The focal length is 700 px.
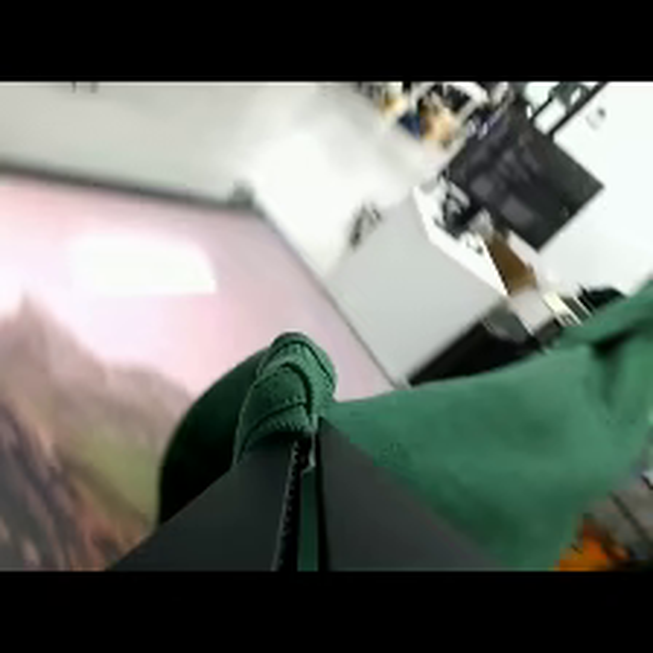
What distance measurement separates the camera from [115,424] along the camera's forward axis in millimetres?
781

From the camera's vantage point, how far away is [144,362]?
87.5 cm

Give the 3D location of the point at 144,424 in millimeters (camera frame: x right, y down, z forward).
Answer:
(-185, 100, 811)

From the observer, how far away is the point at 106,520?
0.686 meters

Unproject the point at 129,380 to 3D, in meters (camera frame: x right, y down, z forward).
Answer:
(-0.209, 0.051, 0.839)

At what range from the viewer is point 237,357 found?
1.016 m

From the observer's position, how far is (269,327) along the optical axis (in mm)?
1125

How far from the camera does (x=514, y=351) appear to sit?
2.922 metres

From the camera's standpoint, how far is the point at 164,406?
850mm

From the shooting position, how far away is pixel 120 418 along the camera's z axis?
0.792 metres

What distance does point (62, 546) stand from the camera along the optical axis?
633 mm

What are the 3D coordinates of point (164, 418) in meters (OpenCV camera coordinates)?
(-0.167, 0.096, 0.837)
